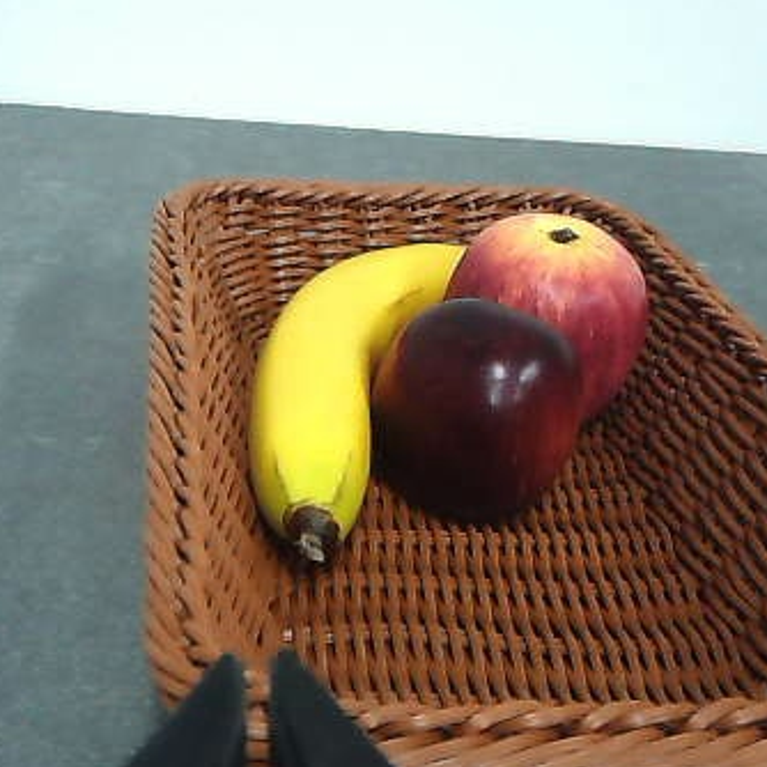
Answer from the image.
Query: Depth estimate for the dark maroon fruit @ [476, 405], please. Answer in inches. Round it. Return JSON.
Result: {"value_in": 12}
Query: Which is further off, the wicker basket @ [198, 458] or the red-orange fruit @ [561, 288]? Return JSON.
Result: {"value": "red-orange fruit"}
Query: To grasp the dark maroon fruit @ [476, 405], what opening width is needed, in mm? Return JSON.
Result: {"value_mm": 60}
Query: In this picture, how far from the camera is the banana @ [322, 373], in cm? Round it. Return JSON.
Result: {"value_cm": 32}
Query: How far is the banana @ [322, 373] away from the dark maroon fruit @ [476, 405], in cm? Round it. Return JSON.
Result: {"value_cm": 5}
